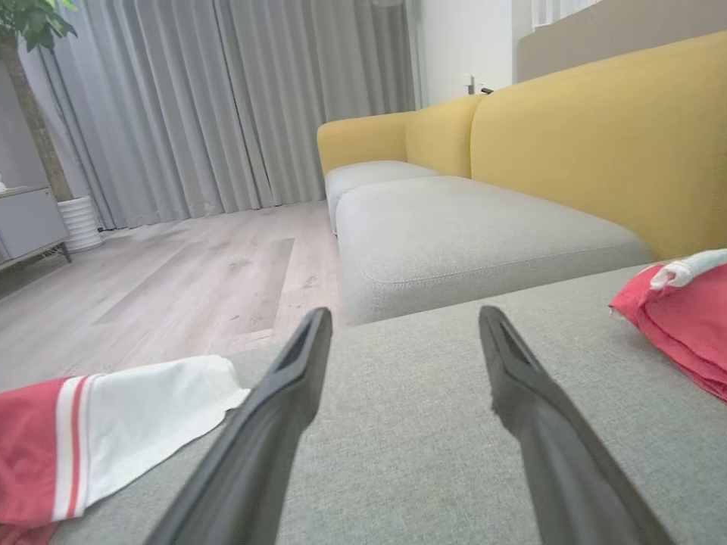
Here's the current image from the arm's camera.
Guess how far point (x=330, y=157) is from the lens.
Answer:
Point (x=330, y=157) sits about 2913 mm away.
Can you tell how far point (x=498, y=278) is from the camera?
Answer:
The depth is 613 mm.
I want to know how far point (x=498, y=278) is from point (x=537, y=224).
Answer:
Looks like 186 mm.
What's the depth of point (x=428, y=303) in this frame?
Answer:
It's 604 mm away.
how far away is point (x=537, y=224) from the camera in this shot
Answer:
Approximately 711 mm.
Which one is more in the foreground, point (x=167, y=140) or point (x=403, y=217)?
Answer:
The nearer one is point (x=403, y=217).
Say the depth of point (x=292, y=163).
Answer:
3540 mm, roughly.
